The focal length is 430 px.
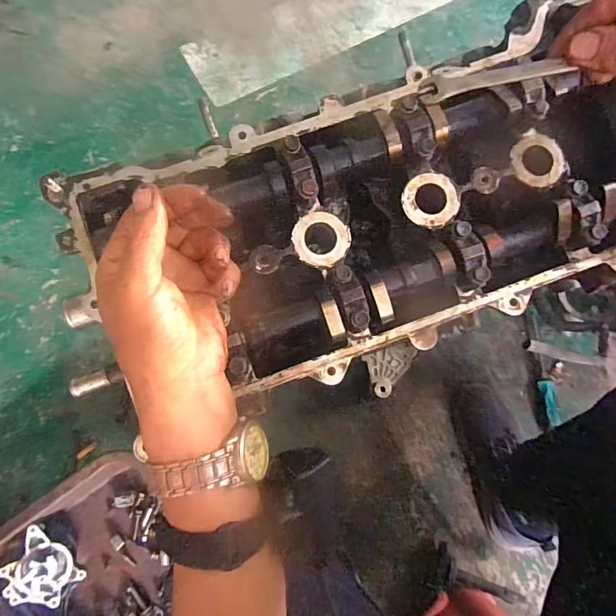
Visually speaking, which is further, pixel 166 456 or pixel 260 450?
pixel 260 450

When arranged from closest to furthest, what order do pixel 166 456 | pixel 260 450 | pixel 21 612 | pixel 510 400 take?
pixel 166 456, pixel 260 450, pixel 21 612, pixel 510 400

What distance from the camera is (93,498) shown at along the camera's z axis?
70.5 centimetres

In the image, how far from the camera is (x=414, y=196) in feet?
1.077

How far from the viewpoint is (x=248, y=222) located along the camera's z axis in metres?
0.299

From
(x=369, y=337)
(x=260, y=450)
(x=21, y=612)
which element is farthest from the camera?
(x=21, y=612)

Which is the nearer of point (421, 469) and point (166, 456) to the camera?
point (166, 456)

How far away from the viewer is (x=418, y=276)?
1.007ft

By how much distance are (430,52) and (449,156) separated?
0.945 meters

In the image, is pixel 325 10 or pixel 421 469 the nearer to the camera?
pixel 421 469

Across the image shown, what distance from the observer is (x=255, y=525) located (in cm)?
25.8

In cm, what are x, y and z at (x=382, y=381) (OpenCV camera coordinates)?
(12.9, 13.1, 77.8)

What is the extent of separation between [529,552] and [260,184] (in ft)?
2.523

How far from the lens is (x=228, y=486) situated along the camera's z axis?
0.244 m

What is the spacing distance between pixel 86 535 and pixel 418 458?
23.18 inches

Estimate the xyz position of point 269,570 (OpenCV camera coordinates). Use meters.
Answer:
(-0.026, 0.167, 0.270)

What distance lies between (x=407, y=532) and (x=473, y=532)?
109mm

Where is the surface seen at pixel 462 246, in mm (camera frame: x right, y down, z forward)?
(104, -42, 305)

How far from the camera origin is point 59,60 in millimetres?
969

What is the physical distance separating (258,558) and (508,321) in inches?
28.36

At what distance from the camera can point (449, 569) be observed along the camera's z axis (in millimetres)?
730

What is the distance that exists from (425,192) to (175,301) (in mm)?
209

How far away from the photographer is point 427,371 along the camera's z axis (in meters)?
0.829
